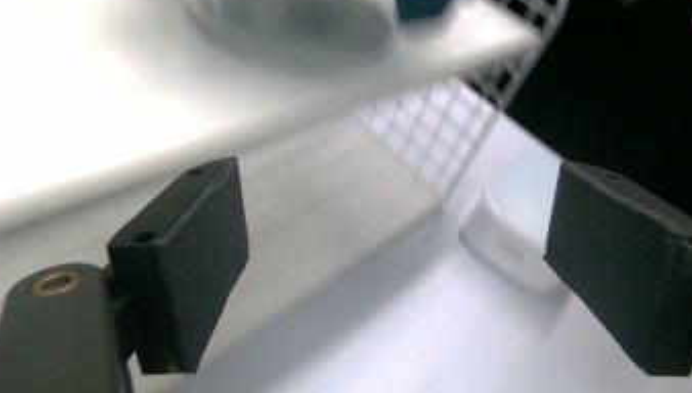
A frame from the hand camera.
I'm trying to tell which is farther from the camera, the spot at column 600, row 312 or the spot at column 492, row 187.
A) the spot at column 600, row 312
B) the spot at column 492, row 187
B
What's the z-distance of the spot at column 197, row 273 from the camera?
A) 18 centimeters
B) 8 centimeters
B
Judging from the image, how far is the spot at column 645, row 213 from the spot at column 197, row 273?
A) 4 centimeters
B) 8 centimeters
B
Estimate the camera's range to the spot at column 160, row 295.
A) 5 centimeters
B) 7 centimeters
B
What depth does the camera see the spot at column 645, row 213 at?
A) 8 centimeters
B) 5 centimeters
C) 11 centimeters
A
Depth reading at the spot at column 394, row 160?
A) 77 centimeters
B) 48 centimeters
B
